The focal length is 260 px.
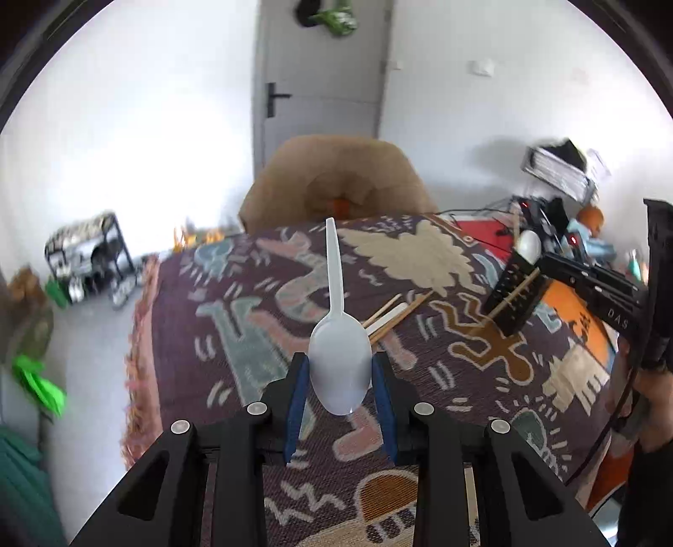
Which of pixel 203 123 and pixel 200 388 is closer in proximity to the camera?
pixel 200 388

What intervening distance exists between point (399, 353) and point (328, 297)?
13.2 centimetres

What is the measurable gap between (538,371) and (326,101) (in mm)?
1705

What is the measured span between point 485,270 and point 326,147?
542 mm

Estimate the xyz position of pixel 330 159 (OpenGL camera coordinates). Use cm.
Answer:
(-2.3, 38.3, -67.7)

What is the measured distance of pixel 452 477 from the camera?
49 mm

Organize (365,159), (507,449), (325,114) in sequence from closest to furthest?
(507,449) < (365,159) < (325,114)

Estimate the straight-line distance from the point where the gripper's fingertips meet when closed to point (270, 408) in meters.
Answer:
0.06

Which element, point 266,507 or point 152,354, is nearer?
point 266,507

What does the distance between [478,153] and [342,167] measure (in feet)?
2.32

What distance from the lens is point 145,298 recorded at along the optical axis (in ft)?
1.09

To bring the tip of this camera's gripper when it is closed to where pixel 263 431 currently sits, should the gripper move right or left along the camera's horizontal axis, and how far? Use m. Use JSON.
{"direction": "left", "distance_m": 0.023}

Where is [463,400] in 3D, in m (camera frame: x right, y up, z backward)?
(0.149, -0.129, -0.266)

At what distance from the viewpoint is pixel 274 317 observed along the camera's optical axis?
0.34 m

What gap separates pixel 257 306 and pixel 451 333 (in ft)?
0.91

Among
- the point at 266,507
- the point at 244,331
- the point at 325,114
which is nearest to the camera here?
the point at 266,507

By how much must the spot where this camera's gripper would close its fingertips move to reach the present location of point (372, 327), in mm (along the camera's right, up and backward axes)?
(44, -10, -204)

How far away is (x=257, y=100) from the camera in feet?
3.76

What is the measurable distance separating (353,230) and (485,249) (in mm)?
312

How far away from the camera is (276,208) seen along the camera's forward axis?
669 millimetres

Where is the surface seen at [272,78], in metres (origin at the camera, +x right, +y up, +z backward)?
(-0.382, 1.240, -1.079)

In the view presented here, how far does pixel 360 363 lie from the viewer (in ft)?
0.40

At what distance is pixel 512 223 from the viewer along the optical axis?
2.227 feet

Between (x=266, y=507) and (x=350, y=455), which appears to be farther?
(x=350, y=455)

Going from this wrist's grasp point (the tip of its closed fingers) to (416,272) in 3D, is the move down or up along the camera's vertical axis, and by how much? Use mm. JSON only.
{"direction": "up", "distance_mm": 70}

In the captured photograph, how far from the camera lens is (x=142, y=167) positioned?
3.592 feet

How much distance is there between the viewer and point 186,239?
1.30 meters
